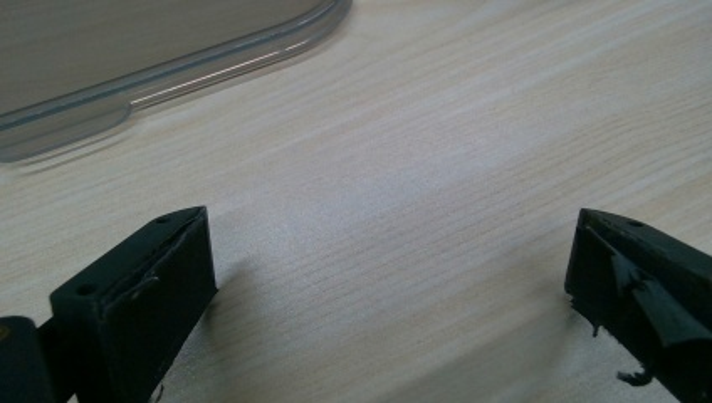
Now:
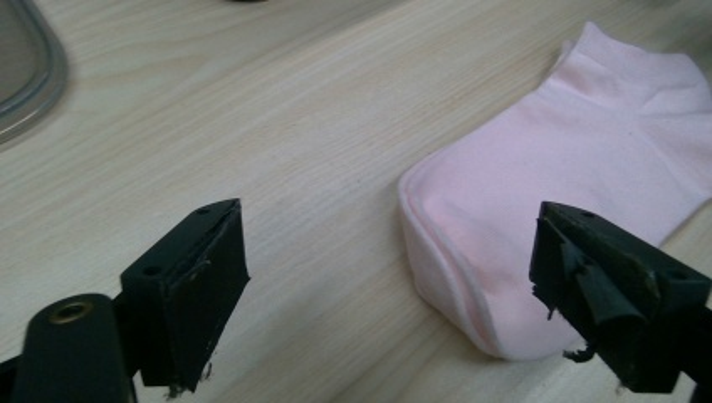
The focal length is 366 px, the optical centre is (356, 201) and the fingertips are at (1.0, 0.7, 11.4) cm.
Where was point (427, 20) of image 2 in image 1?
out of view
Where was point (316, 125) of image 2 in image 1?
[634, 81]
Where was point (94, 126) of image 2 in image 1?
[380, 51]
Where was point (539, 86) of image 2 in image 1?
out of view
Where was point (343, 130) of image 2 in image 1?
[669, 90]
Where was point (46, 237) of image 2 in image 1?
[345, 155]
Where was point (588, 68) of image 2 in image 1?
out of view
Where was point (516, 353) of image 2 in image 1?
out of view
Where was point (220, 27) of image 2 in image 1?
out of view
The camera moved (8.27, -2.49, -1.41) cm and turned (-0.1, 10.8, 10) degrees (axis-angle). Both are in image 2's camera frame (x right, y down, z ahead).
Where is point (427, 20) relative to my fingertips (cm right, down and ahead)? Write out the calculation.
In image 1: out of view, so can't triangulate
Estimated depth ≈ 20.0 cm
Right of the camera = (x - centre x) × depth / focal length = (427 - 356) × 20.0 / 366 = 3.9 cm
Down from the camera = (y - centre y) × depth / focal length = (20 - 201) × 20.0 / 366 = -9.9 cm
Offset = (right, down, depth) - fingertips = (3.9, -9.9, 20.0) - (1.0, 0.7, 11.4) = (2.9, -10.6, 8.6) cm
If I closed now, would that point be between the fingertips? no
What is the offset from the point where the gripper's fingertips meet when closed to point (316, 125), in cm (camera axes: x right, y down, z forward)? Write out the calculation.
In image 1: (634, 81)
Lens distortion: small
Corrected for the turn = (634, 81) rotated by (0.1, -10.8, -10) degrees = (517, 57)
Shift in x = 517 - 316 = 201 px
Pixels from centre = 517 - 356 = 161 px
Depth = (focal length × move right - pixels from centre × move ahead) / shift = (366 × 8.27 - 161 × (-1.41)) / 201 = (3026.82 - (-227.01)) / 201 = 3253.83 / 201 = 16.2 cm
Right of the camera = (x - centre x) × depth / focal length = (316 - 356) × 16.2 / 366 = -1.8 cm
Down from the camera = (y - centre y) × depth / focal length = (125 - 201) × 16.2 / 366 = -3.4 cm
Offset = (right, down, depth) - fingertips = (-1.8, -3.4, 16.2) - (1.0, 0.7, 11.4) = (-2.8, -4.1, 4.8) cm
If I closed now, would that point be between the fingertips? no
